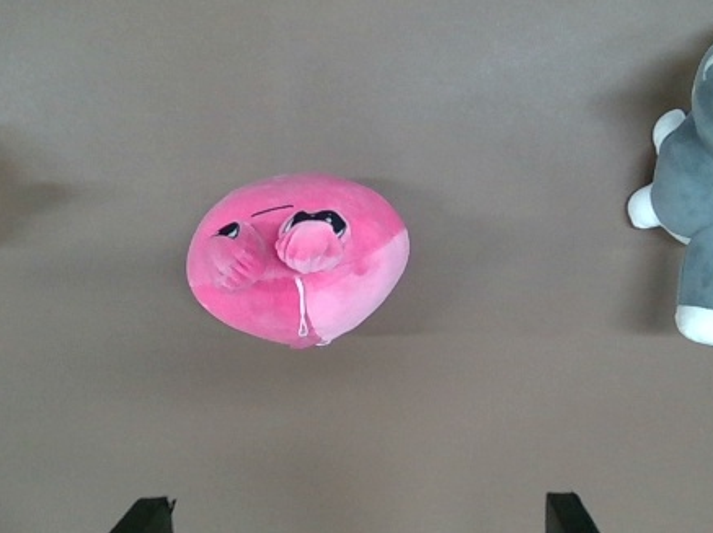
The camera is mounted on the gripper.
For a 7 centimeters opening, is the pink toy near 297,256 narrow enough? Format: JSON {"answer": false}
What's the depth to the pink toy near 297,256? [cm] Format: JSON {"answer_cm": 43.4}
